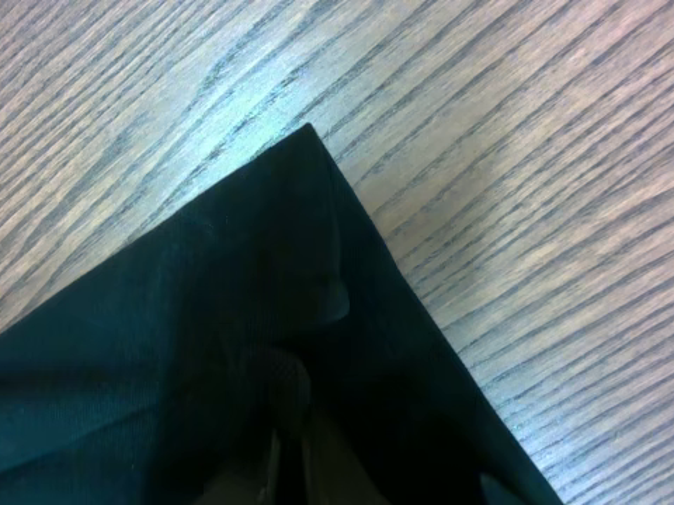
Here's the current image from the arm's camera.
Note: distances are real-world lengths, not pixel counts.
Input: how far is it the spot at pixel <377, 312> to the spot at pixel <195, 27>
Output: 11.5 centimetres.
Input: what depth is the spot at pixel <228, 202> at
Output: 15.6 centimetres.
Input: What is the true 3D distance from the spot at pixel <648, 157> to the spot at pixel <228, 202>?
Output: 14.0 centimetres.
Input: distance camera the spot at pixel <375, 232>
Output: 15.9 centimetres.
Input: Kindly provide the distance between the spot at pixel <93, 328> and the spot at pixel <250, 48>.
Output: 11.5 centimetres.
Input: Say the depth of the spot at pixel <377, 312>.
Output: 16.2 centimetres.
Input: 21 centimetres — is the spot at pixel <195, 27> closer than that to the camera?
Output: Yes.
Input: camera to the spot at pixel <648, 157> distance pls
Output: 15.9 centimetres.
